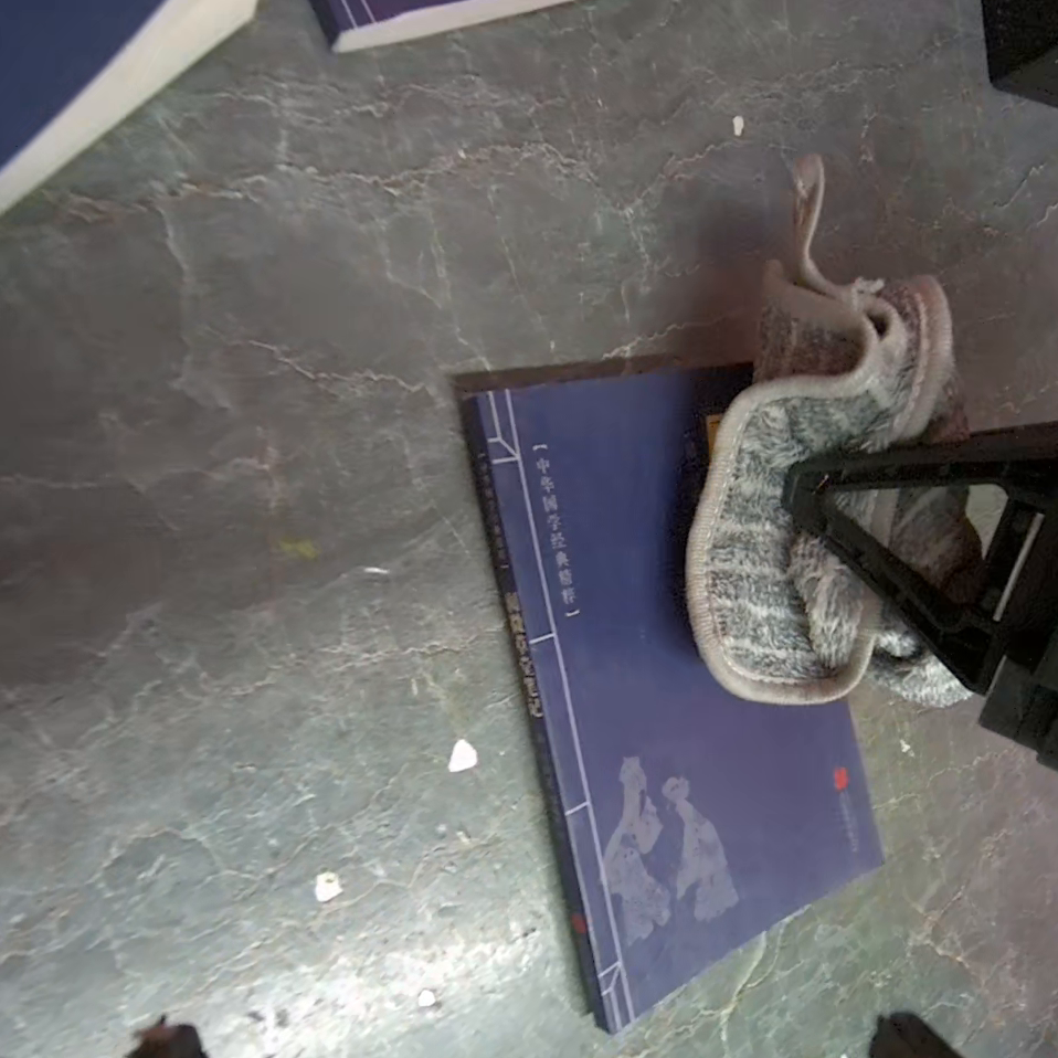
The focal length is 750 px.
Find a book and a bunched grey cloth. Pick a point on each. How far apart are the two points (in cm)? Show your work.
Book: at (684, 723), depth ≈ 24.9 cm
Bunched grey cloth: at (752, 563), depth ≈ 23.3 cm
Offset in the image plane ≈ 5.2 cm
Depth offset = 24.9 - 23.3 = 1.6 cm
Distance = √(offset in the image plane² + depth offset²) = √(5.2² + 1.6²) = 5.4 cm
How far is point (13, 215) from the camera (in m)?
0.162
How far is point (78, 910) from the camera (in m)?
0.166
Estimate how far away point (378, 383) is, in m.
0.204
